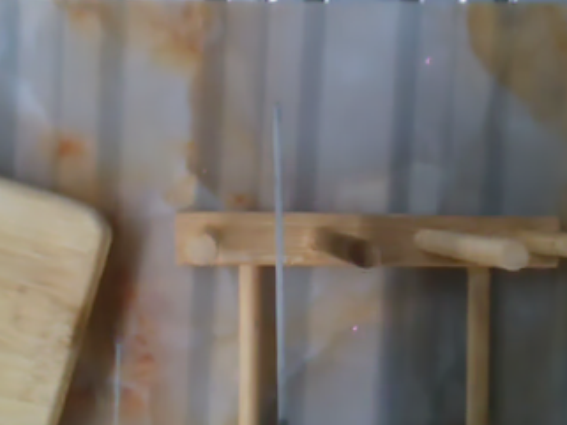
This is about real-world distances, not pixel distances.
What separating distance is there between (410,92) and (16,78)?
0.157 meters

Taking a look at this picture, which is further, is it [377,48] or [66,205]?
[377,48]

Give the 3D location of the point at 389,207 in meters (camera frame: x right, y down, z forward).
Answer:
(0.044, -0.002, 0.332)

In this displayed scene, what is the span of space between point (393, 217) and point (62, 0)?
0.155 metres

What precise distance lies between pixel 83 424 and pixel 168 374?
1.52 inches

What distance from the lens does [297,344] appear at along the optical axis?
32.8 cm

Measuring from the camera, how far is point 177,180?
322mm

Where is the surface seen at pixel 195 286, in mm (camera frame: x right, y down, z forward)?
(-36, 30, 323)

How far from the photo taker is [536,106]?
33.8 cm

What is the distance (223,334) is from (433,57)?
14.4cm

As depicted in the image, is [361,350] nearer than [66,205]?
No

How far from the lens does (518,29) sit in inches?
13.27

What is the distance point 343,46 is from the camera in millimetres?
329

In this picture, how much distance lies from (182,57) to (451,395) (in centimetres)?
17.9

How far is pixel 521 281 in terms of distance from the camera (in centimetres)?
33.8

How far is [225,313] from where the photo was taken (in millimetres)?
325

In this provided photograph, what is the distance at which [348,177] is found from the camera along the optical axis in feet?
1.082

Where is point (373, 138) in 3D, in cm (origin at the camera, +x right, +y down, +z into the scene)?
(3.7, -3.1, 33.1)

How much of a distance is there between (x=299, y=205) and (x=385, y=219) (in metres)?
0.036

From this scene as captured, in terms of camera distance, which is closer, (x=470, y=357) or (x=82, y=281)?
(x=82, y=281)

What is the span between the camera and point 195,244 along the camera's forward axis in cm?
30.7
